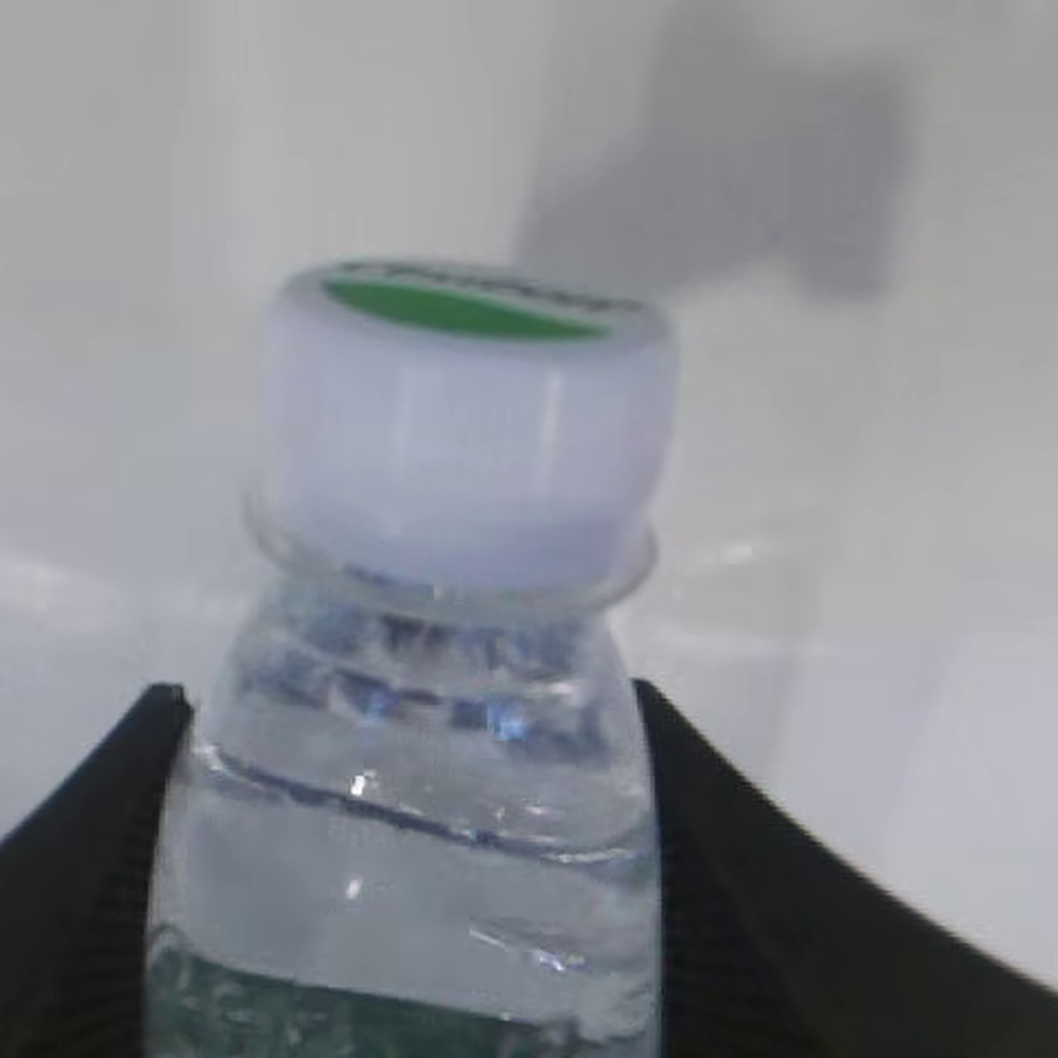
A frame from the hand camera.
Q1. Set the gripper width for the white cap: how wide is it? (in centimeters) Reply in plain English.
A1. The white cap: about 5.3cm.

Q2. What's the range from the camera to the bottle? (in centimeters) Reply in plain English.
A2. 14.3cm from the camera.

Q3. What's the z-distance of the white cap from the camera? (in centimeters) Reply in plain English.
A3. It's about 13.4cm away.

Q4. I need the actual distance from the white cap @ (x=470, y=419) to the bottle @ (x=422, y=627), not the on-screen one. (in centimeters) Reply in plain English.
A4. Straight line: 2.9cm.

